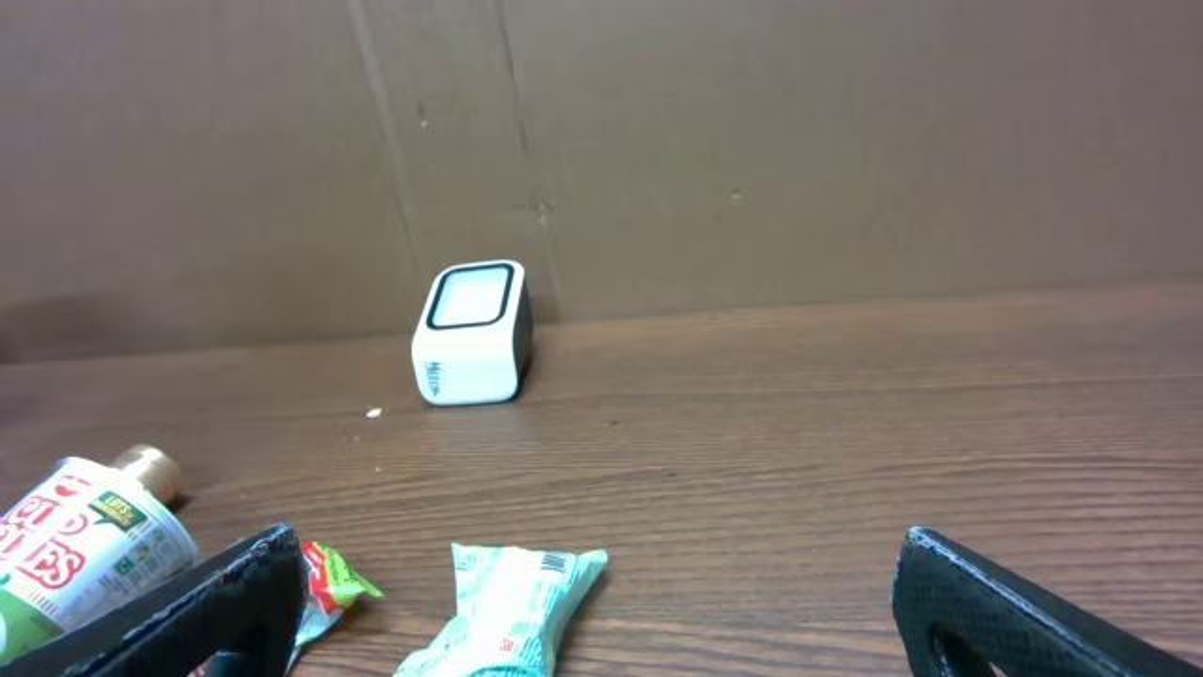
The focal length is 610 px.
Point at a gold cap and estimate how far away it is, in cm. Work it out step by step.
Location: (143, 461)
Opposite edges: (126, 450), (180, 491)
Span in pixels = √((180 − 126)² + (491 − 450)²) = 68 px
Physical span ≈ 4.6 cm
Depth = focal length × physical span / span in pixels = 610 × 4.6 / 68 = 41.3 cm
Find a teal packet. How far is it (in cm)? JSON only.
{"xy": [519, 585], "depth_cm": 28.9}
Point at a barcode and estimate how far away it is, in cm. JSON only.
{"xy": [553, 561], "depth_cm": 30.2}
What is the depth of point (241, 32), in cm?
58.5
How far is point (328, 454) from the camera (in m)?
0.491
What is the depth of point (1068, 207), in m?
0.533
